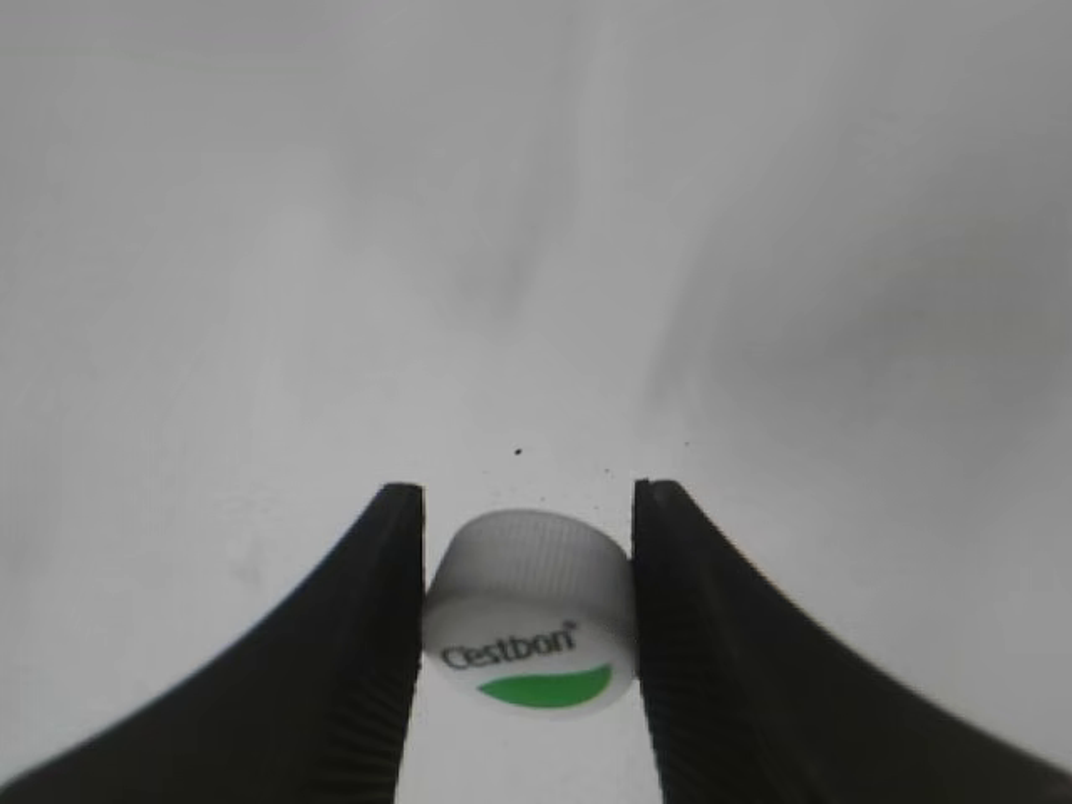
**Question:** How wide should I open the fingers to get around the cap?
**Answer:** 1.1 in.

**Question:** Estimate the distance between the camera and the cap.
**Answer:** 4.0 in.

